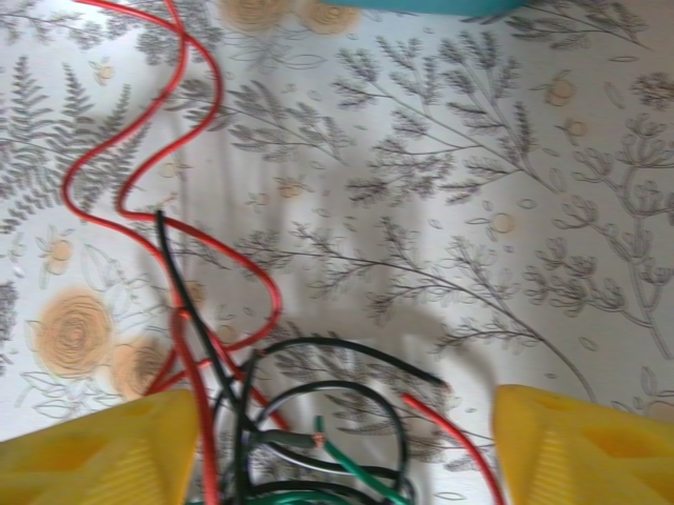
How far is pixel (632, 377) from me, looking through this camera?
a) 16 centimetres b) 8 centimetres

a

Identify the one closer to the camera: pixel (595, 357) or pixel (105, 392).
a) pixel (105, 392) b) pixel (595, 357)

b

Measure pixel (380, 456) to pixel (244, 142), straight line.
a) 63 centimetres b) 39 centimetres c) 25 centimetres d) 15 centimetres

d

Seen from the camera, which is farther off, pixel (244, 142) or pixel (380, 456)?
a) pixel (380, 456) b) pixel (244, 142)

b

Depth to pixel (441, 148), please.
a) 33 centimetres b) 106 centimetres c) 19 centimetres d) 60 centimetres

c

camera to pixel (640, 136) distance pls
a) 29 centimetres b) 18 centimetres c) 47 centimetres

b

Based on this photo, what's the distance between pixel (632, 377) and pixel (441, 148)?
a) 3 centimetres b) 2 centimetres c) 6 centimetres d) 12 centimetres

d

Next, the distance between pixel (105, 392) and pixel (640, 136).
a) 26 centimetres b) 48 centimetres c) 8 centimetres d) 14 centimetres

a

